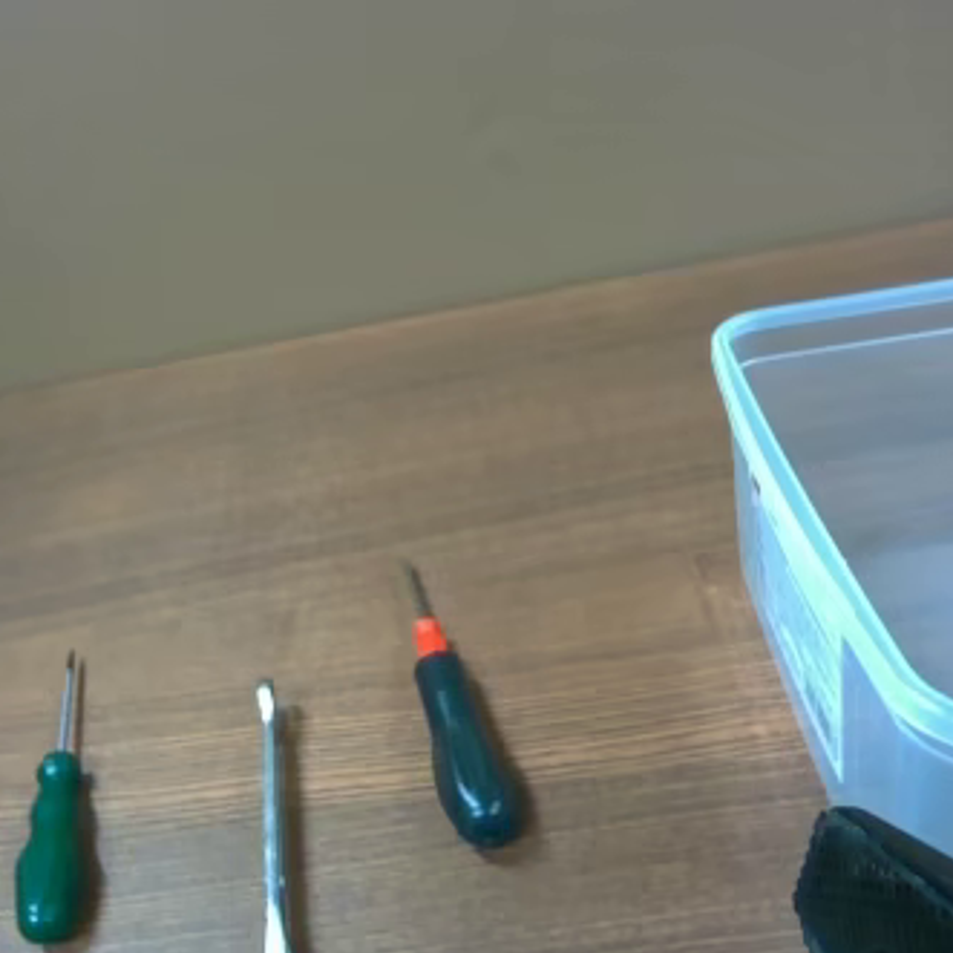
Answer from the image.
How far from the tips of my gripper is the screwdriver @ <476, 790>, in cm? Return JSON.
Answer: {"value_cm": 19.1}
